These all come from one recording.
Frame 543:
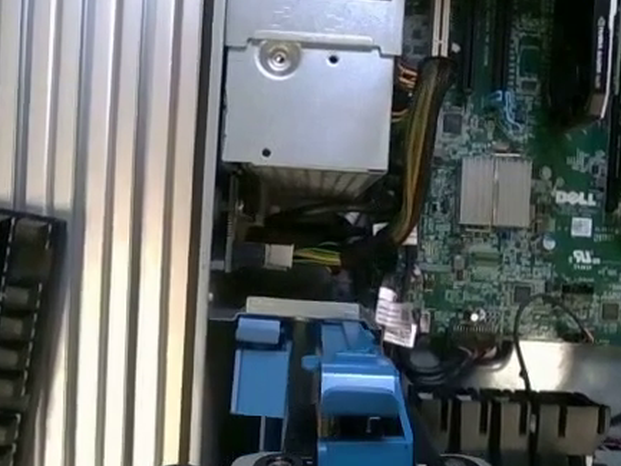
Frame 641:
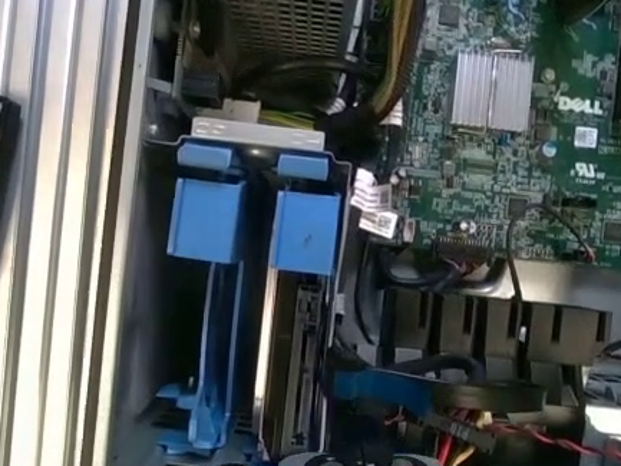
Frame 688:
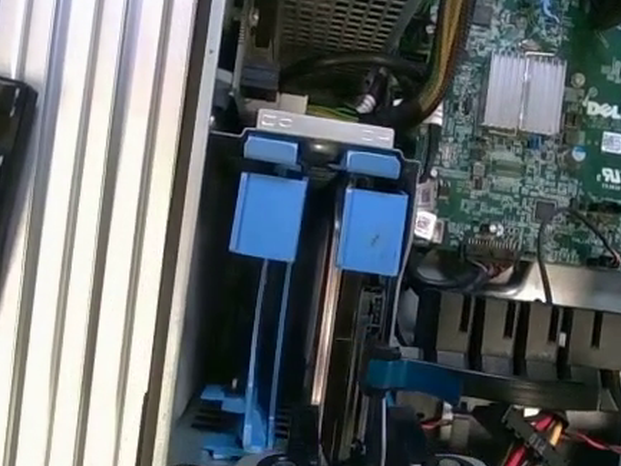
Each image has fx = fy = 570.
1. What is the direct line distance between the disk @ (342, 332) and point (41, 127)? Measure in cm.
24.2
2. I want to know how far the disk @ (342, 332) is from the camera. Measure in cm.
18.7
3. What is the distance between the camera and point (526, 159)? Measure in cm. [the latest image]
32.8
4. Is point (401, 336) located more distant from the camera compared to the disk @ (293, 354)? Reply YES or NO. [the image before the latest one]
YES
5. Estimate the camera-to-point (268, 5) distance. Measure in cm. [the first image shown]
21.2
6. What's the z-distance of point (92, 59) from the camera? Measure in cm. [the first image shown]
38.2
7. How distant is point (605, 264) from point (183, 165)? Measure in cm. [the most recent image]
25.6
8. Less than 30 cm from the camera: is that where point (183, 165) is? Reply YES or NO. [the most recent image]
YES
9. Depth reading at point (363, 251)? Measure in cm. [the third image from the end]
29.4
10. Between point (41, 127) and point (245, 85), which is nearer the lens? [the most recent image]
point (245, 85)
